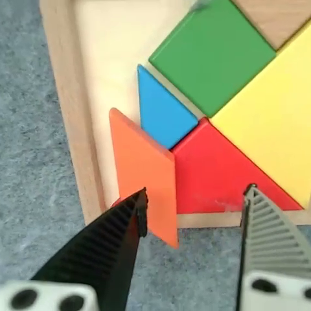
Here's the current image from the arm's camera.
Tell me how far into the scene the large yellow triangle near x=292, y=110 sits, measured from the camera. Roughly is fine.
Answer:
12 centimetres
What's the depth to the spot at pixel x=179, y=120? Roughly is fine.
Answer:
12 centimetres
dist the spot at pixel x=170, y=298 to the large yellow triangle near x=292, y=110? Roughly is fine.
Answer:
14 centimetres
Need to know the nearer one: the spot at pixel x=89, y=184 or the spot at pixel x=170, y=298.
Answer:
the spot at pixel x=89, y=184
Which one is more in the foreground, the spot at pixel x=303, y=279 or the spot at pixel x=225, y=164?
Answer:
the spot at pixel x=303, y=279
